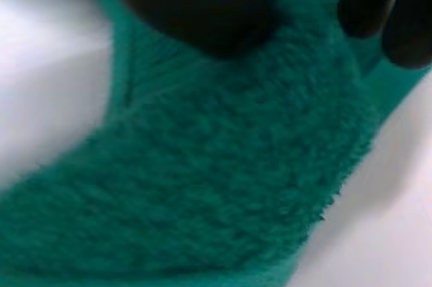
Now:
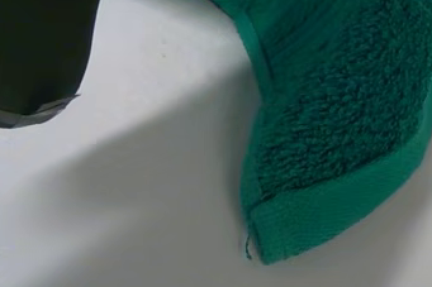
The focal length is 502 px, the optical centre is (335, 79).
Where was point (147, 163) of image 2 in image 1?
out of view
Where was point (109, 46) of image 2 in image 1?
out of view
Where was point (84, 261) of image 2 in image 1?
out of view
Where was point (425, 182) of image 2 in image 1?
out of view
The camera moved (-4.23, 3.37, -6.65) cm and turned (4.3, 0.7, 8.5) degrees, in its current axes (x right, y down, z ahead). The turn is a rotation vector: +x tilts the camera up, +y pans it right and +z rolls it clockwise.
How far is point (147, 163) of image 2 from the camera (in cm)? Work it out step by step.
In image 1: out of view, so can't triangulate
Estimated depth: about 15.0 cm
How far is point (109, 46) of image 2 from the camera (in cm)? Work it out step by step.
In image 1: out of view, so can't triangulate
Estimated depth: about 17.3 cm
